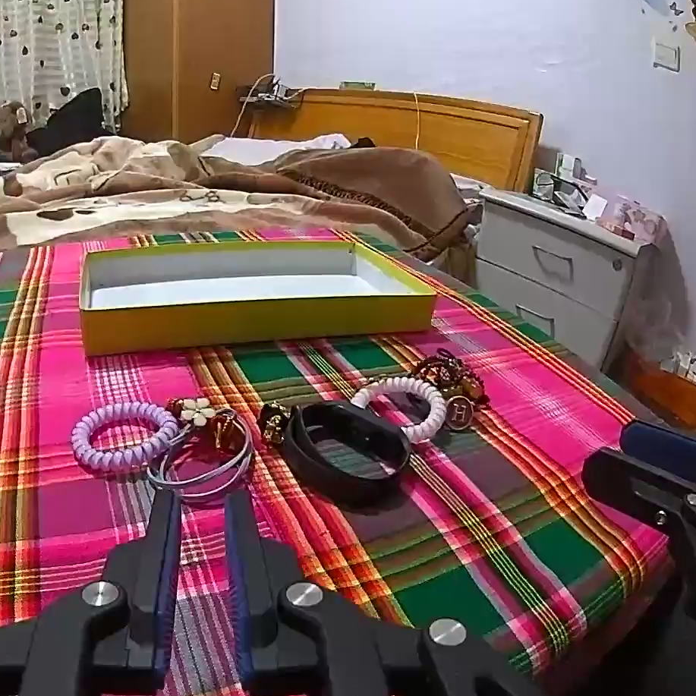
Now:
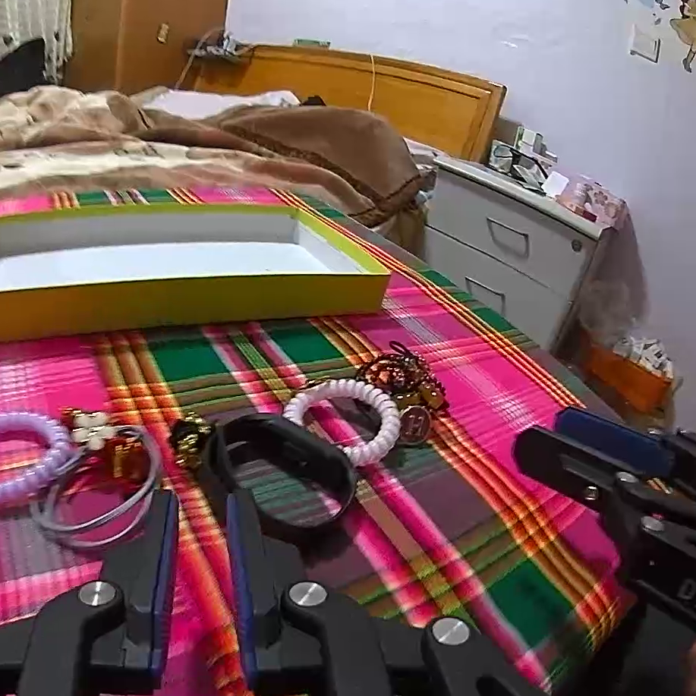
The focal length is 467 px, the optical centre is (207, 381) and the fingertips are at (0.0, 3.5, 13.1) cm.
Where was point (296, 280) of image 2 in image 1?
[354, 300]
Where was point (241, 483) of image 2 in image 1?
[321, 454]
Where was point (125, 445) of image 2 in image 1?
[224, 423]
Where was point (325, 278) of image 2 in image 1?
[379, 298]
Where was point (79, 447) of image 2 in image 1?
[186, 424]
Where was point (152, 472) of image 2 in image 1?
[245, 445]
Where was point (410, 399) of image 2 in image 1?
[454, 391]
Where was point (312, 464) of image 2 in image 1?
[374, 439]
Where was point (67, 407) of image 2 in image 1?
[171, 398]
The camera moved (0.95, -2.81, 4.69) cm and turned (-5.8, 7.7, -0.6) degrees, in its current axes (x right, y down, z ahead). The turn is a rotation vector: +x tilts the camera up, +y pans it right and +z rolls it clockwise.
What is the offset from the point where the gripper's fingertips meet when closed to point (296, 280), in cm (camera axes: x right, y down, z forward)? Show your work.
Same point in image 1: (354, 300)
Lens distortion: small
With the camera's turn undone = (354, 300) rotated by (5.8, -7.7, 0.6) degrees = (291, 255)
Parallax in y = 255 - 280 = -25 px
Pixels from centre = 255 - 381 = -126 px
Depth = (focal length * move down - pixels from centre * move ahead) / parallax = (467 * (-2.81) - (-126) * 4.69) / (-25) = (-1312.27 - (-590.94)) / (-25) = -721.33 / (-25) = 28.9 cm
Right of the camera: about 5.7 cm
Down from the camera: about -6.4 cm
From the fingertips = (right, down, depth) - fingertips = (5.7, -6.4, 28.9) - (0.0, 3.5, 13.1) = (5.7, -9.9, 15.8) cm
Between the fingers? no
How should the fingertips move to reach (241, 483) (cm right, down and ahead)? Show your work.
Same point in image 1: (321, 454)
Lens distortion: small
With the camera's turn undone = (321, 454) rotated by (5.8, -7.7, 0.6) degrees = (255, 406)
Parallax in y = 406 - 483 = -77 px
Pixels from centre = 406 - 381 = 25 px
Depth = (focal length * move down - pixels from centre * move ahead) / parallax = (467 * (-2.81) - 25 * 4.69) / (-77) = (-1312.27 - 117.25) / (-77) = -1429.52 / (-77) = 18.6 cm
Right of the camera = (x - centre x) * depth / focal length = (241 - 207) * 18.6 / 467 = 1.4 cm
Down from the camera = (y - centre y) * depth / focal length = (483 - 381) * 18.6 / 467 = 4.1 cm
From the fingertips = (right, down, depth) - fingertips = (1.4, 4.1, 18.6) - (0.0, 3.5, 13.1) = (1.4, 0.6, 5.5) cm
Between the fingers? no
